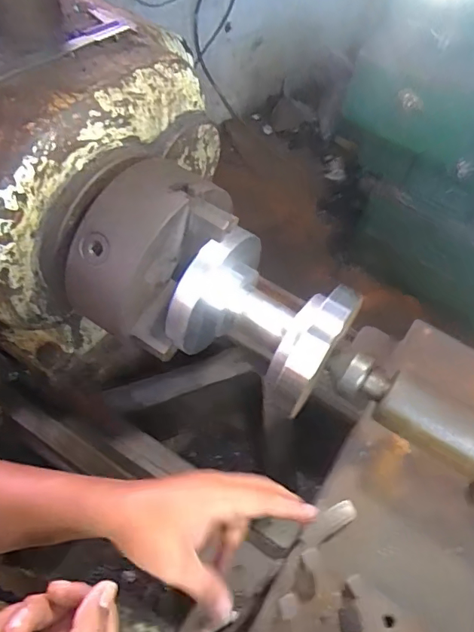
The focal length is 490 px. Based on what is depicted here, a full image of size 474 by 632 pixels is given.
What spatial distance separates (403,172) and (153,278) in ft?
5.061

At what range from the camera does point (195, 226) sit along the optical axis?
1.846 ft

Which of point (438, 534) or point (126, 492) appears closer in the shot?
point (126, 492)

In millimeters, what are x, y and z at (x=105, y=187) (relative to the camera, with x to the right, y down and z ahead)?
(-155, -152, 586)

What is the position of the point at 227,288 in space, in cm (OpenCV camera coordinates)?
(-1.1, -3.3, 59.6)

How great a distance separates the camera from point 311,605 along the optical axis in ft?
1.229

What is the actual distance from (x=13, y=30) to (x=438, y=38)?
1422mm

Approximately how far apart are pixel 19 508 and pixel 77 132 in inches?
15.58

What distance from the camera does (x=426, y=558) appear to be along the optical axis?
59.1cm

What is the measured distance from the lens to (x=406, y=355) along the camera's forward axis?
2.648 feet

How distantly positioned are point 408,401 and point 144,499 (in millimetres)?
307

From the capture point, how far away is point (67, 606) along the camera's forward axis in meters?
0.317

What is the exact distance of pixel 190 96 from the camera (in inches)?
28.16

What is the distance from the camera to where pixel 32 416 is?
0.729m

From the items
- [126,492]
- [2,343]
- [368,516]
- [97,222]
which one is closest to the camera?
[126,492]

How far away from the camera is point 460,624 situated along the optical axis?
55.3 cm

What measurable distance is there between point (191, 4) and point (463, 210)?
159.3cm

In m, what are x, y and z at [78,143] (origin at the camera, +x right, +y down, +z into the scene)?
(-0.179, -0.197, 0.568)

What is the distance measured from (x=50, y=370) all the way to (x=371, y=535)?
523 mm

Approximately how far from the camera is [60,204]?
57.5 cm

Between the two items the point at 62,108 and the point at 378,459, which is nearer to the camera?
the point at 62,108

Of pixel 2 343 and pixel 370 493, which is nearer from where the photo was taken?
pixel 370 493

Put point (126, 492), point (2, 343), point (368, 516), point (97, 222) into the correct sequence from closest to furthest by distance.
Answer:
point (126, 492), point (97, 222), point (368, 516), point (2, 343)
